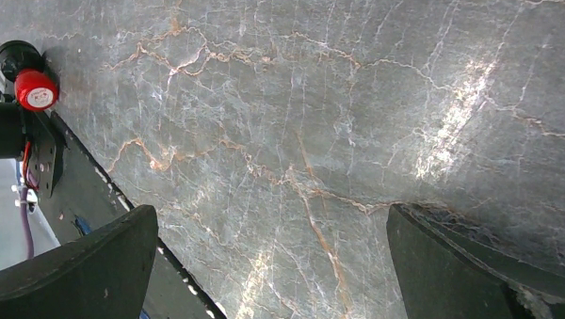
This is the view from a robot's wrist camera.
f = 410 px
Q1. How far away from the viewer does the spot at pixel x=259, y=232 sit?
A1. 8.2 inches

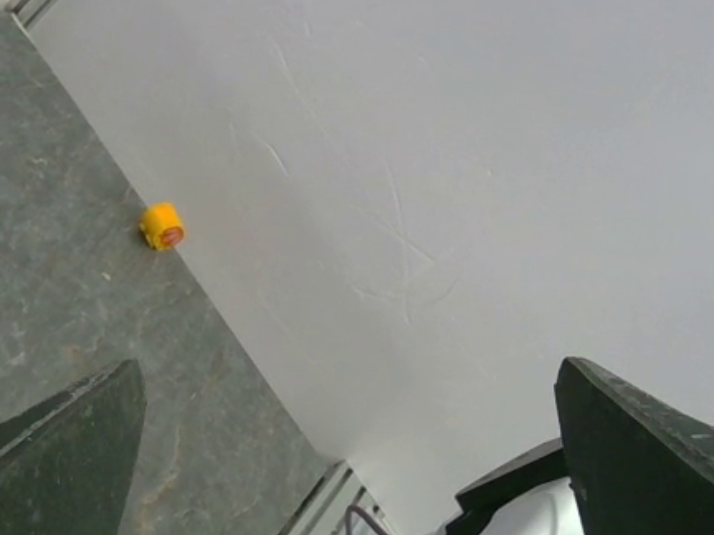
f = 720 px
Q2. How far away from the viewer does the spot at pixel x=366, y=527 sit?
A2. 34.6 inches

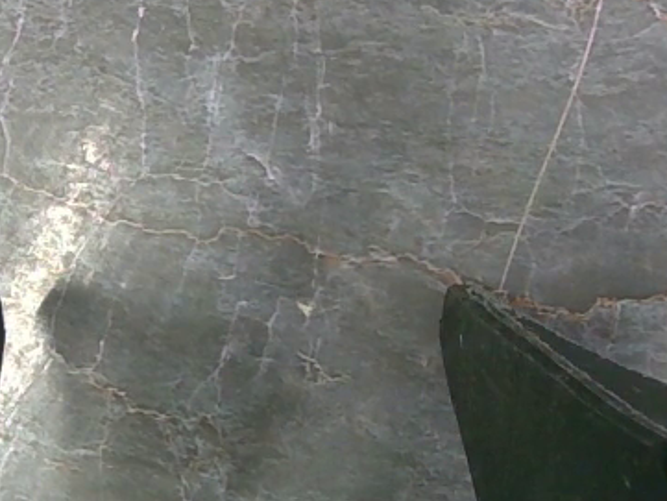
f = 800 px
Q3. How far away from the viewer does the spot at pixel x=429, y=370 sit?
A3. 6.3 inches

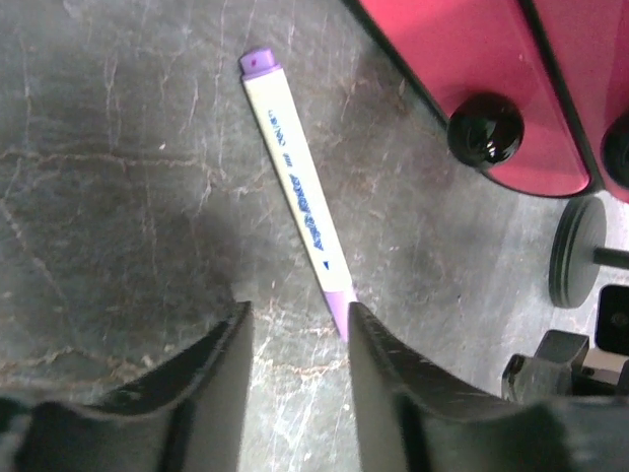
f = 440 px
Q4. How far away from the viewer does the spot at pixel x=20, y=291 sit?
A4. 4.1 inches

